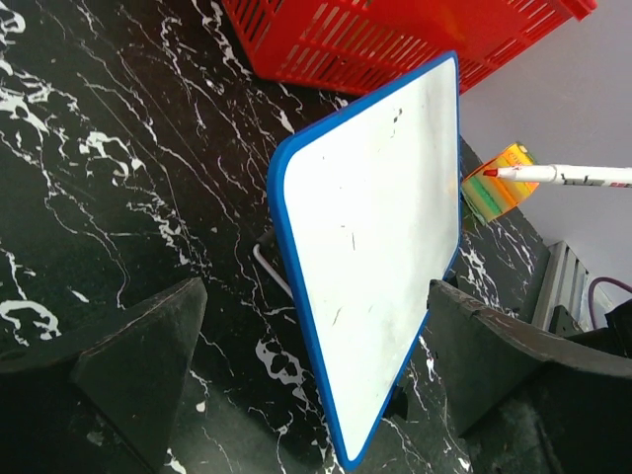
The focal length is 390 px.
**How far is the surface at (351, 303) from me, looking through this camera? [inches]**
8.4 in

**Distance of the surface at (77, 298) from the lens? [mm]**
219 mm

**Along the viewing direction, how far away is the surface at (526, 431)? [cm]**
7.6 cm

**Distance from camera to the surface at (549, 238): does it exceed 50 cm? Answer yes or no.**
yes

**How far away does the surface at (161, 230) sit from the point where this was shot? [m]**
0.268 m

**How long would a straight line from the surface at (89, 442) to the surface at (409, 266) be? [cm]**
25.0 cm

